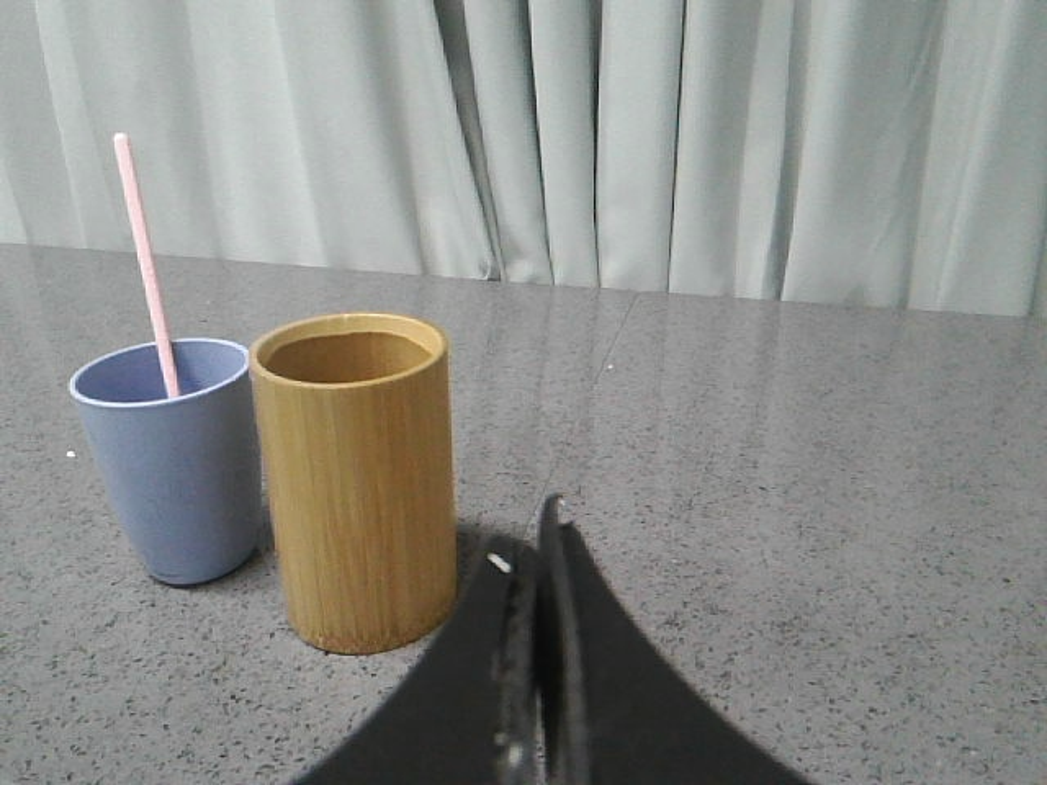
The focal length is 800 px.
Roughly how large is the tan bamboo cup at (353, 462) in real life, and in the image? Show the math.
True size ~ 15.2 cm
Opposite edges: (347, 314), (362, 654)
Apparent size = sqrt((362 - 347)**2 + (654 - 314)**2) = 340 px
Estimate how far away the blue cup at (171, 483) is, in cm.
39.7
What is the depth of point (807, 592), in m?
0.388
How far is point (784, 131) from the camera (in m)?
0.734
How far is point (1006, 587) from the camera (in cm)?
39.0
